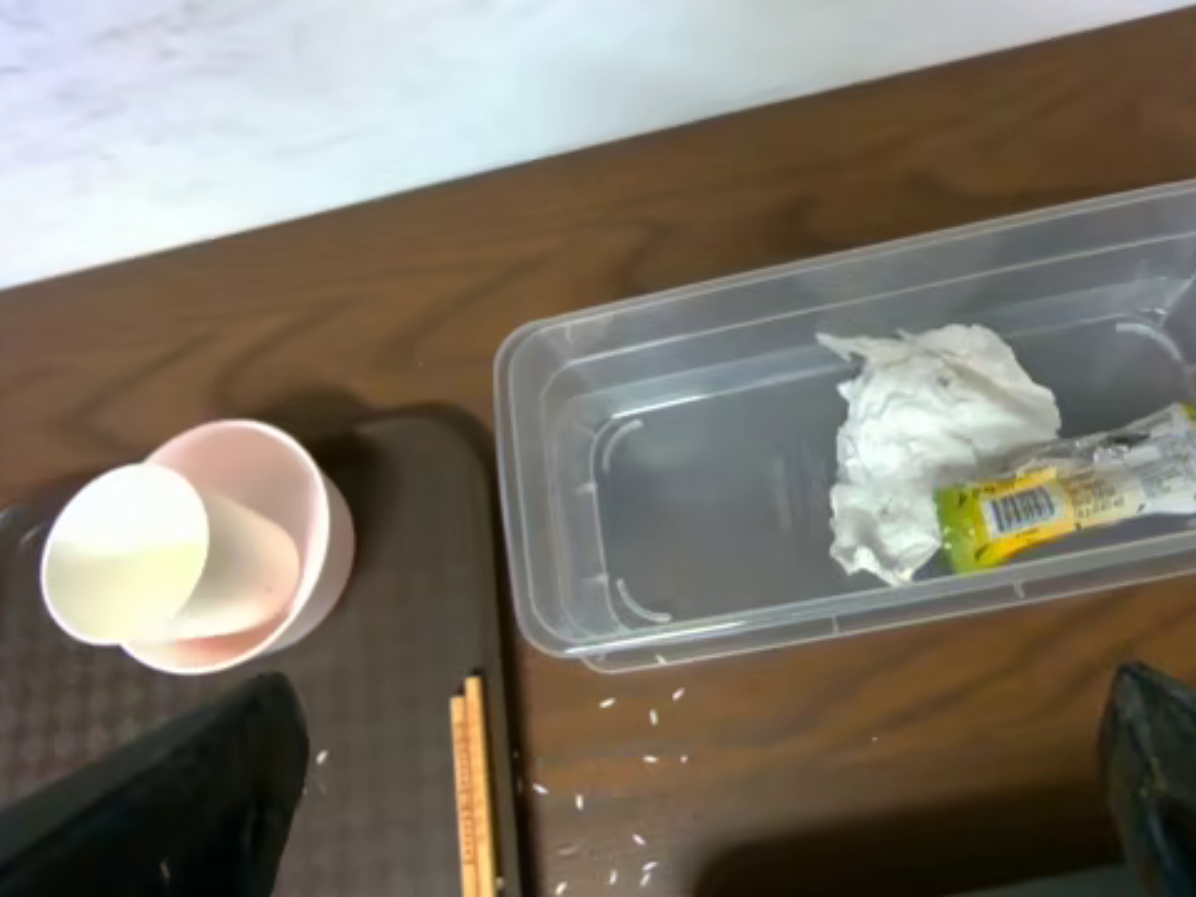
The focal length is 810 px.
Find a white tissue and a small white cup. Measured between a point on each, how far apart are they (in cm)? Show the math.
White tissue: pixel (950, 407), depth ≈ 36.3 cm
Small white cup: pixel (170, 564), depth ≈ 33.8 cm
Offset in the image plane ≈ 34.3 cm
Depth offset = 36.3 − 33.8 = 2.5 cm
Straight-line distance = √(offset in the image plane² + depth offset²) = √(34.3² + 2.5²) = 34.4 cm
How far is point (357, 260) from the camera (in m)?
0.473
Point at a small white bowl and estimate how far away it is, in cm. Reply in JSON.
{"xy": [240, 459], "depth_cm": 40.0}
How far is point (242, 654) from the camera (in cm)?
36.1
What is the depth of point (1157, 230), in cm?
32.5
